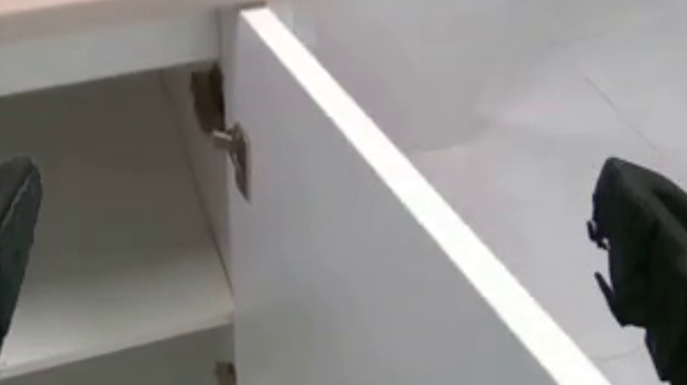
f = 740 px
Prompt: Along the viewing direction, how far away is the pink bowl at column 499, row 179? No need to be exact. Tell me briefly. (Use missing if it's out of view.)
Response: missing

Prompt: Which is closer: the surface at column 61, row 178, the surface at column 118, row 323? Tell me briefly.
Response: I'd say the surface at column 118, row 323.

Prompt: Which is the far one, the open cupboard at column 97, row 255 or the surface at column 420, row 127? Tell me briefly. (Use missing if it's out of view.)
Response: It would be the surface at column 420, row 127.

